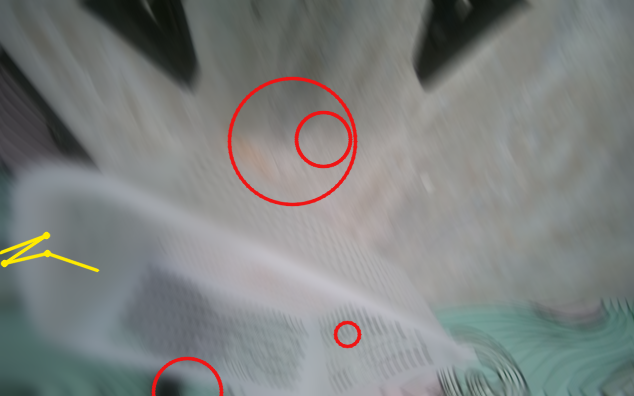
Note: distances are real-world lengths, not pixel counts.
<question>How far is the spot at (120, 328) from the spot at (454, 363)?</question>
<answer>Approx. 33.9 centimetres</answer>
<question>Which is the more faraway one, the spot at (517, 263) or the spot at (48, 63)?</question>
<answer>The spot at (517, 263)</answer>
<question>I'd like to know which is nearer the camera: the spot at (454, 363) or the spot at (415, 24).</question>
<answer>The spot at (415, 24)</answer>
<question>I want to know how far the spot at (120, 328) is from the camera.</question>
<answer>Approx. 23.1 centimetres</answer>
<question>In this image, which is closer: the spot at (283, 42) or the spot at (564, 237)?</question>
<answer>The spot at (283, 42)</answer>
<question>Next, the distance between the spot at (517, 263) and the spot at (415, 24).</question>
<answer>Approx. 30.4 centimetres</answer>
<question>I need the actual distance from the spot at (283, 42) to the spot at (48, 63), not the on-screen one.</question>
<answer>Approx. 17.6 centimetres</answer>
